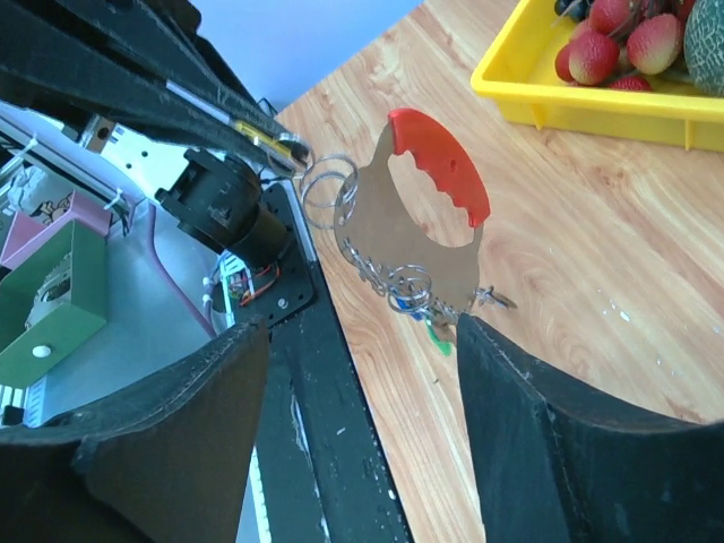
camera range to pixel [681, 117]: 33.6 cm
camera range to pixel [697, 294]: 33.1 cm
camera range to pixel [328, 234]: 54.6 cm
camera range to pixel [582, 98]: 37.7 cm
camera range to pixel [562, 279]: 38.4 cm
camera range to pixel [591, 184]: 40.9 cm
